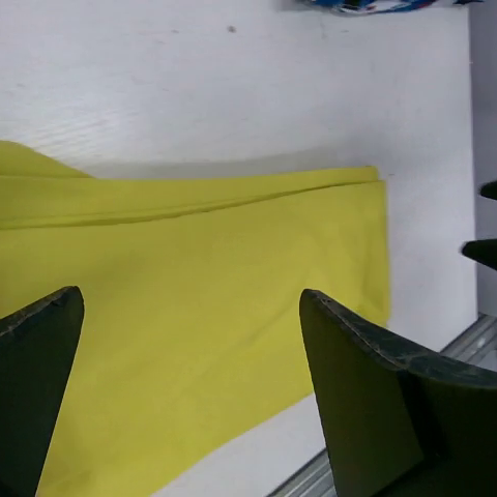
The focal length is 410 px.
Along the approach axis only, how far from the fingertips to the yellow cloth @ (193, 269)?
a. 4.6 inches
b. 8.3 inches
a
